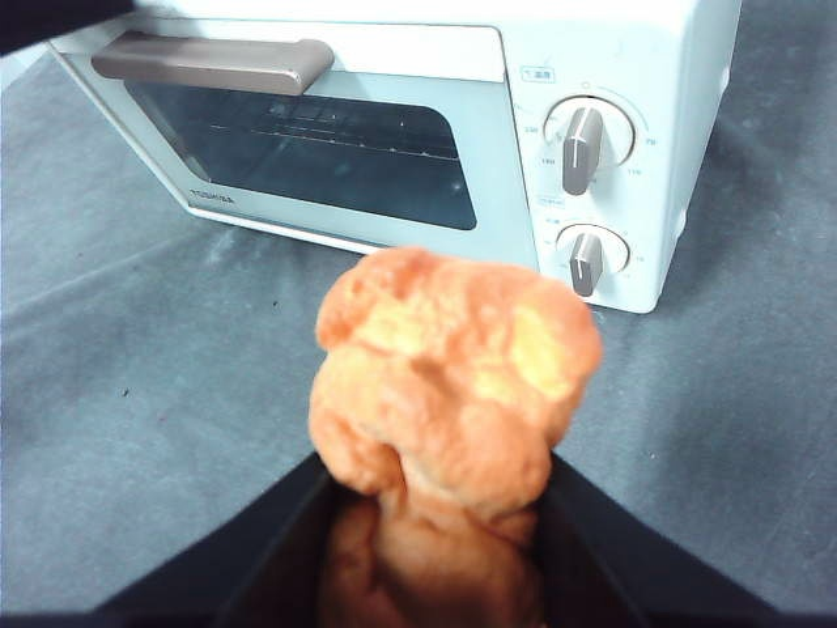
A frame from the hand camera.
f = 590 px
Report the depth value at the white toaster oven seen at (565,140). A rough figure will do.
Approximately 23 cm.

